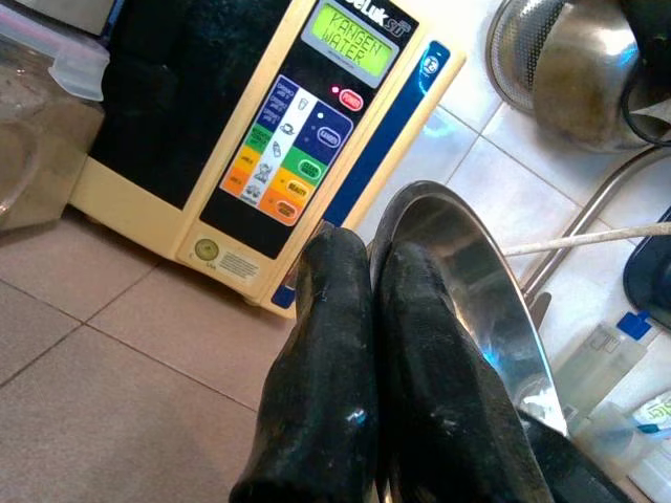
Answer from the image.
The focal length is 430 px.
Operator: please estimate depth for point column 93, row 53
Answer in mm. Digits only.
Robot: 262
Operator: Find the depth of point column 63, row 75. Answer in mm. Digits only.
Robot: 244
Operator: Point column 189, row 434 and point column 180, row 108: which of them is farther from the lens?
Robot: point column 180, row 108
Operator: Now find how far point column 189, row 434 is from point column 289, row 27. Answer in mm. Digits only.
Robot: 278
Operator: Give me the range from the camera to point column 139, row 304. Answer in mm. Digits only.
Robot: 314
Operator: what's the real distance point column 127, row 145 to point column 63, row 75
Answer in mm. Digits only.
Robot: 79
